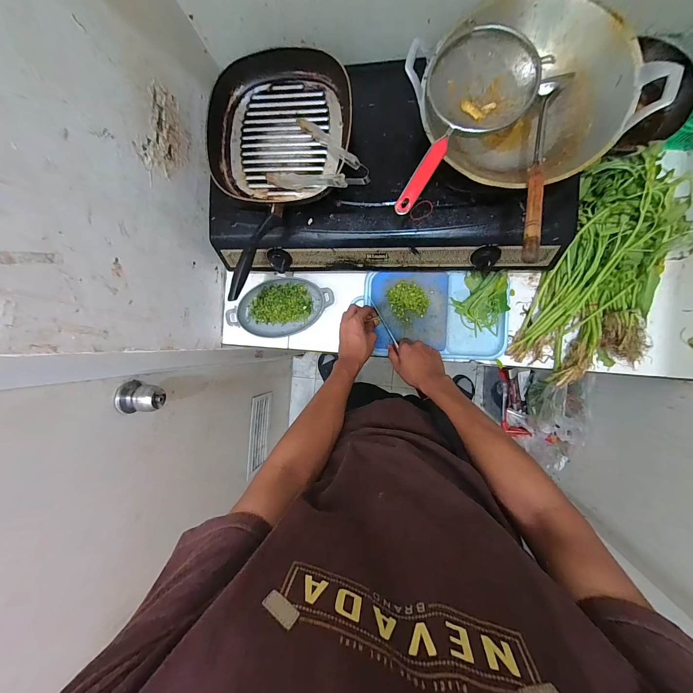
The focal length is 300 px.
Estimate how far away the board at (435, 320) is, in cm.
65.4
